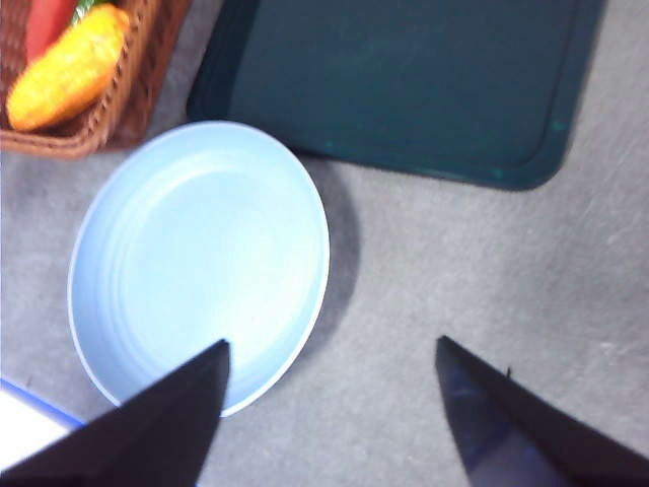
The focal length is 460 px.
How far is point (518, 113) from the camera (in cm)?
26.9
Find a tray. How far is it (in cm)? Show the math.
Pixel: (407, 82)
Opposite edges: (190, 95), (581, 95)
Size in pixels = 581 − 190 = 391 px
Real size ≈ 27.0 cm
Distance from the camera = focal length × real size / size in pixels = 460 × 27.0 / 391 = 31.8 cm
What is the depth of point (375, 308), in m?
0.274
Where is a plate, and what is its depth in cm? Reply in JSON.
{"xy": [198, 259], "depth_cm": 32.5}
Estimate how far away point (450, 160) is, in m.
0.276
